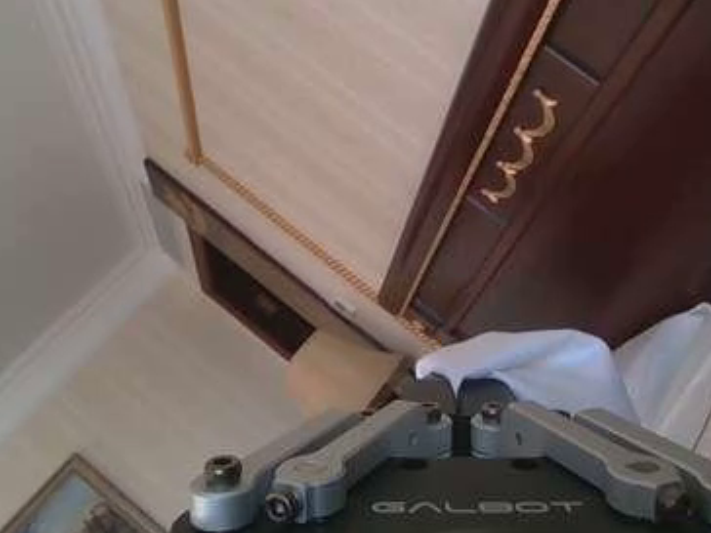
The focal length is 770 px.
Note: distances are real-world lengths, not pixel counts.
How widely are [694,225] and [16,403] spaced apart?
3422 millimetres

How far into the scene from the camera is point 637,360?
131.4 cm

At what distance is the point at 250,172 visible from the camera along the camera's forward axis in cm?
236.2

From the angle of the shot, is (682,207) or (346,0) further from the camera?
(346,0)

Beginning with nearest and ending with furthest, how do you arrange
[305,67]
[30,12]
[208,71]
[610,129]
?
[610,129] → [305,67] → [208,71] → [30,12]

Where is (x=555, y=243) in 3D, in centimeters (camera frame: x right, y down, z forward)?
(38.6, -4.6, 144.8)

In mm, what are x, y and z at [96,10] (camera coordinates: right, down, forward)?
(-742, -739, 2210)

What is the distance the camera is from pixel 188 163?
2681 millimetres

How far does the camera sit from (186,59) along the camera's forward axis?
2065mm

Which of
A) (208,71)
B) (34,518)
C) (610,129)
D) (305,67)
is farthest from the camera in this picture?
(34,518)

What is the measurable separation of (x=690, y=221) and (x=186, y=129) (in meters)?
1.665

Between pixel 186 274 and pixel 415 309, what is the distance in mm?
2181

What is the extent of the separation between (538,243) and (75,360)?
2.963 meters

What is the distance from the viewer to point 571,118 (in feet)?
3.776

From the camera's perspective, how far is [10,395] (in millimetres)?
3765

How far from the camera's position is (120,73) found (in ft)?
8.116

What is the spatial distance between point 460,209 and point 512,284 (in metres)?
0.226

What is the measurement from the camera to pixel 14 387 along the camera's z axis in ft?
12.392

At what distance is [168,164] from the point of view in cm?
286.0

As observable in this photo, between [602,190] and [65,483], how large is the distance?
3158mm

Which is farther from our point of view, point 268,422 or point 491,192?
point 268,422

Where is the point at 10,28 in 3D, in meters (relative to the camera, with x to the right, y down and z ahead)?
(-1.018, -0.709, 2.294)

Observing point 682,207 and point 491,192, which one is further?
point 491,192
